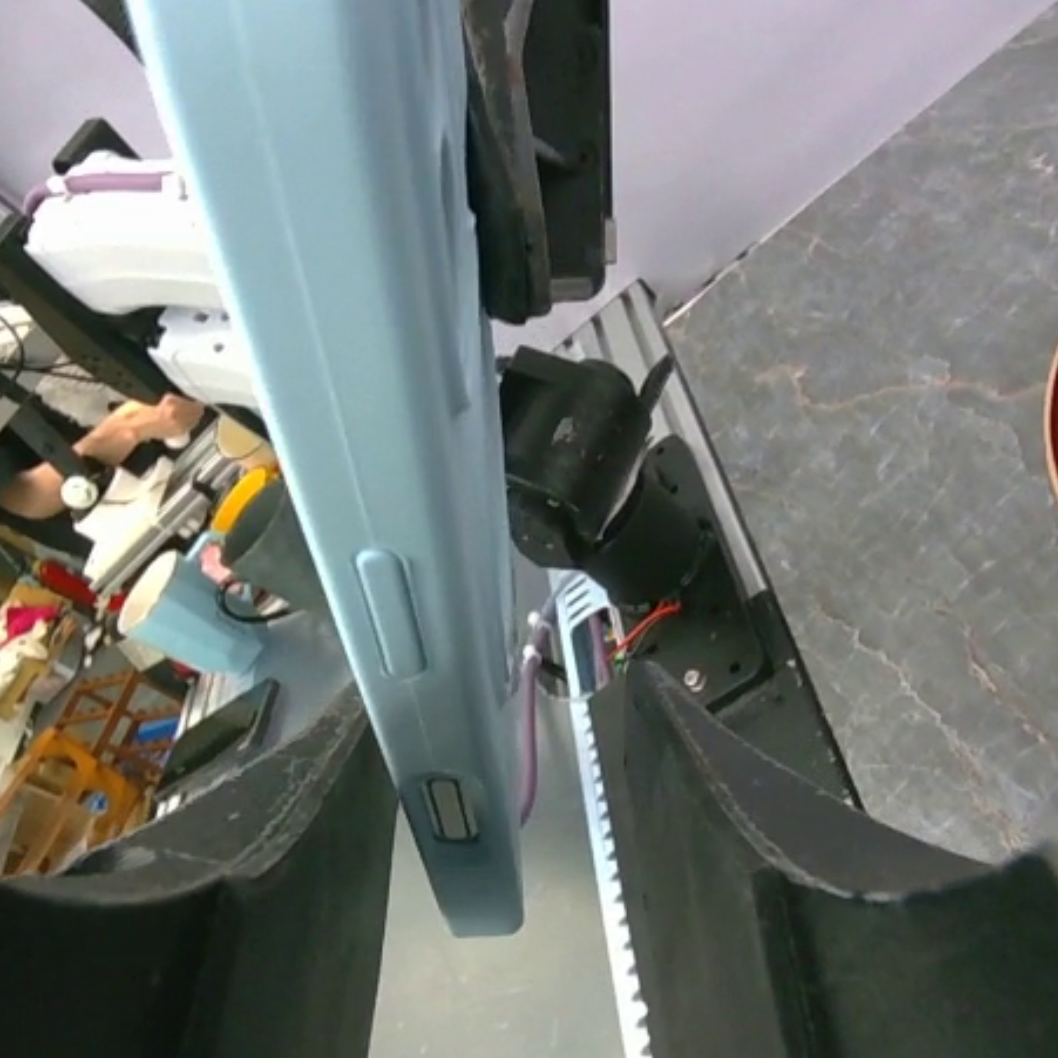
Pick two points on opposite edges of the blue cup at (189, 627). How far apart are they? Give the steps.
True span ≈ 11.1 cm
Endpoints: (154, 561), (213, 671)
Apparent span = √((213 − 154)² + (671 − 561)²) = 125 px
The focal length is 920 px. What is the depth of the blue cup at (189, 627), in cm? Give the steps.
Distance = focal length × true span ÷ apparent span = 920 × 11.1 ÷ 125 = 81.7 cm
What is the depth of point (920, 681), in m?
0.374
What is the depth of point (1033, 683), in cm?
34.1
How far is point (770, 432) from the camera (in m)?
0.524
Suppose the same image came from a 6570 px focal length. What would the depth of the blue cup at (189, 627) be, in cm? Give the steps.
Distance = focal length × true span ÷ apparent span = 6570 × 11.1 ÷ 125 = 583.4 cm
